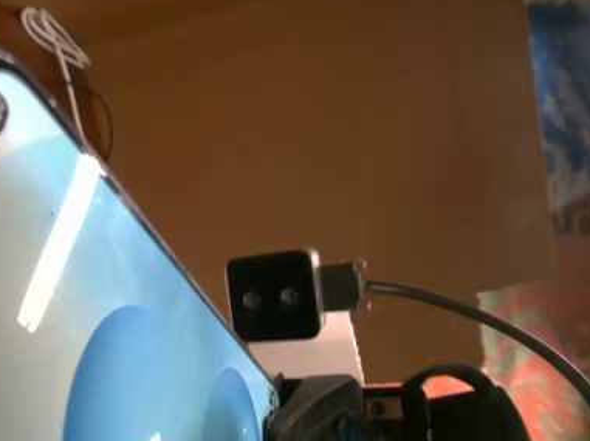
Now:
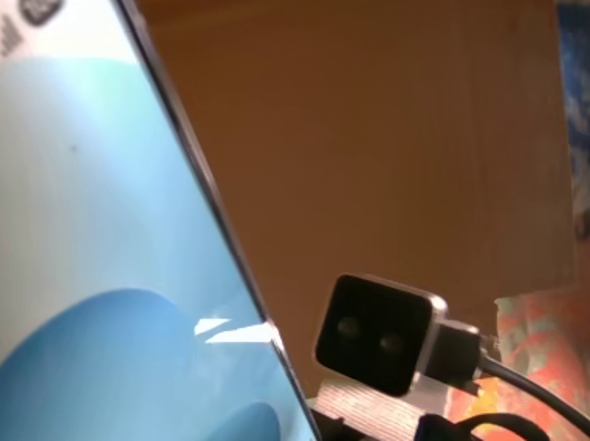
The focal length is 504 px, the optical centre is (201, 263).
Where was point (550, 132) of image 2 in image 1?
[524, 130]
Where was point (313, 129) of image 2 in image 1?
[296, 131]
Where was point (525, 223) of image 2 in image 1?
[503, 218]
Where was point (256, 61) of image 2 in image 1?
[238, 65]
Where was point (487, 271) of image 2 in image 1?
[468, 266]
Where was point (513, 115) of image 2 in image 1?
[488, 114]
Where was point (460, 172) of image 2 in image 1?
[439, 170]
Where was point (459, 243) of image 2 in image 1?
[440, 239]
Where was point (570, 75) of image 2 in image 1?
[547, 73]
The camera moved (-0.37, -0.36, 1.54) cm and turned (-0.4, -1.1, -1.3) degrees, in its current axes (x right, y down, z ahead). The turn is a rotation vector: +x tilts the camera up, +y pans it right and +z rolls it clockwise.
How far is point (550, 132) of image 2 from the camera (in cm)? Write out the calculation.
In image 1: (524, 130)
Lens distortion: small
Without the rotation = (524, 130) rotated by (0.4, 1.1, 1.3) degrees = (541, 132)
Disparity in x = 541 - 550 = -9 px, too small to triangulate
Depth by eye ≈ 83.7 cm
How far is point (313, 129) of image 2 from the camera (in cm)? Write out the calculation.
In image 1: (296, 131)
Lens distortion: small
Without the rotation = (296, 131) rotated by (0.4, 1.1, 1.3) degrees = (309, 129)
Disparity in x = 309 - 313 = -4 px, too small to triangulate
Depth by eye ≈ 89.7 cm
